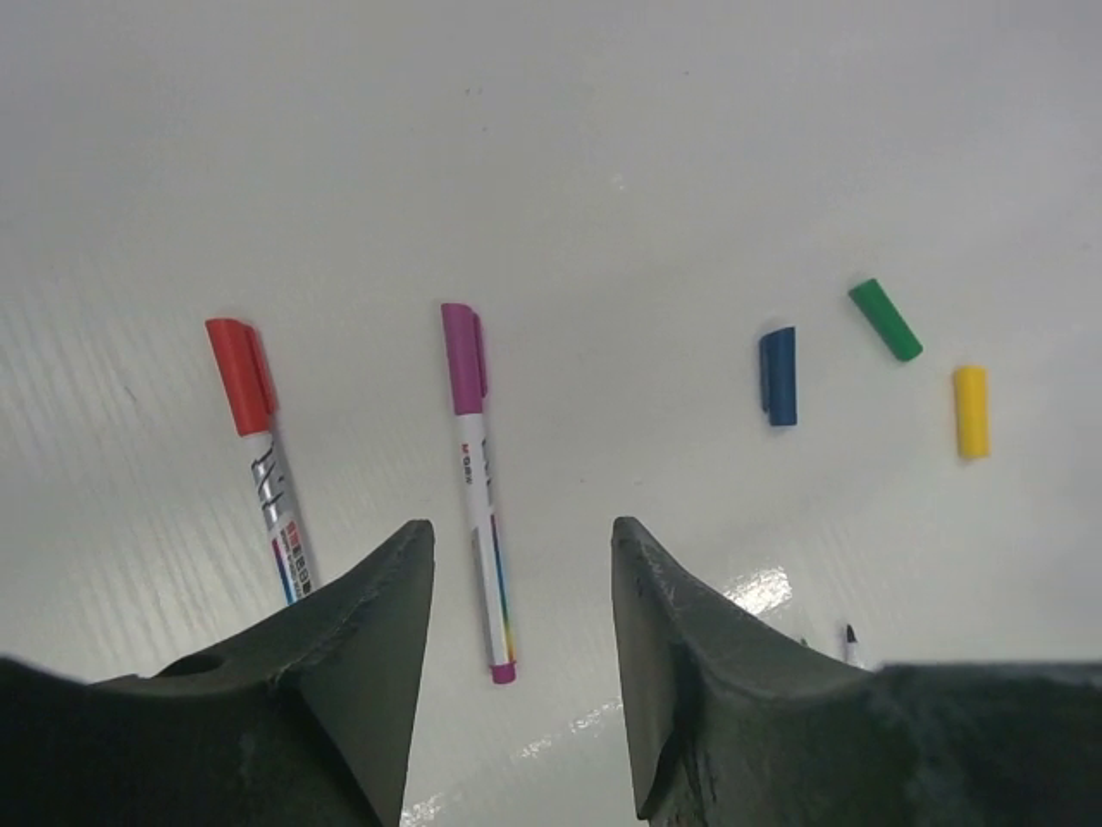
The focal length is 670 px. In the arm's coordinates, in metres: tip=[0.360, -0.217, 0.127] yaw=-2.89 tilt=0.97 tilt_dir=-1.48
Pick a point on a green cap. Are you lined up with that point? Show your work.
Green cap: at (870, 297)
Spot straight below the gripper: (473, 518)
Error right in the image ≈ 0.172 m
Error up in the image ≈ 0.094 m
Image right, in the arm's axes = (cos(yaw), sin(yaw)) = (cos(-2.89), sin(-2.89)) = (-0.969, -0.249)
Image up, in the arm's axes = (-sin(yaw), cos(yaw)) = (0.249, -0.969)
Move = error right × image right + error up × image up = 0.172 × (-0.969, -0.249) + 0.094 × (0.249, -0.969) = (-0.143, -0.134) m
New position = tip + move = (0.360, -0.217) + (-0.143, -0.134) = (0.217, -0.351) m
Length of the move = √((-0.143)² + (-0.134)²) = 0.196 m
Lined up (within 0.02 m)? 0.196 ≥ 0.02, so no
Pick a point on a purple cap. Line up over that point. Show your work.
Purple cap: at (460, 319)
Spot straight below the gripper: (473, 518)
Error right in the image ≈ -0.006 m
Error up in the image ≈ 0.073 m
Image right, in the arm's axes = (cos(yaw), sin(yaw)) = (cos(-2.89), sin(-2.89)) = (-0.969, -0.249)
Image up, in the arm's axes = (-sin(yaw), cos(yaw)) = (0.249, -0.969)
Move = error right × image right + error up × image up = -0.006 × (-0.969, -0.249) + 0.073 × (0.249, -0.969) = (0.024, -0.069) m
New position = tip + move = (0.360, -0.217) + (0.024, -0.069) = (0.384, -0.286) m
Length of the move = √(0.024² + (-0.069)²) = 0.073 m
Already lined up (within 0.02 m)? 0.073 ≥ 0.02, so no
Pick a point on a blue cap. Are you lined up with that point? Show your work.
Blue cap: at (779, 345)
Spot straight below the gripper: (473, 518)
Error right in the image ≈ 0.127 m
Error up in the image ≈ 0.071 m
Image right, in the arm's axes = (cos(yaw), sin(yaw)) = (cos(-2.89), sin(-2.89)) = (-0.969, -0.249)
Image up, in the arm's axes = (-sin(yaw), cos(yaw)) = (0.249, -0.969)
Move = error right × image right + error up × image up = 0.127 × (-0.969, -0.249) + 0.071 × (0.249, -0.969) = (-0.105, -0.100) m
New position = tip + move = (0.360, -0.217) + (-0.105, -0.100) = (0.255, -0.317) m
Length of the move = √((-0.105)² + (-0.100)²) = 0.145 m
Lined up (within 0.02 m)? 0.145 ≥ 0.02, so no
